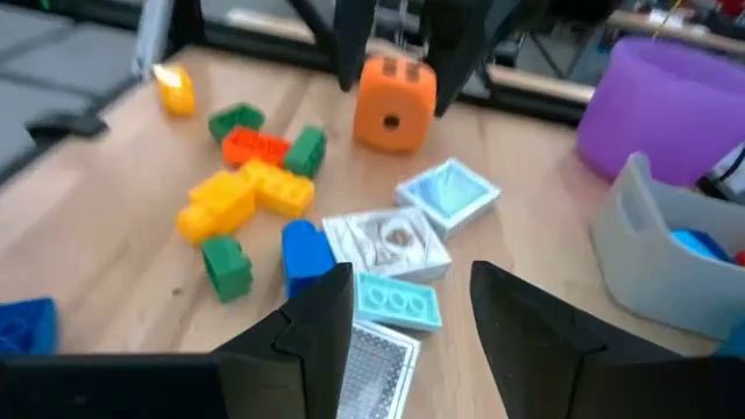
- Project the centers of the smaller blue brick at (394, 302) and the green brick at (226, 261) onto the image's horizontal axis. Which end of the resulting interval, right or left, comes from the smaller blue brick at (394, 302)?
- Right.
- If every pixel's x is replaced by image width minus x, does the smaller blue brick at (394, 302) then sit to the left or right of the green brick at (226, 261)?
- Left.
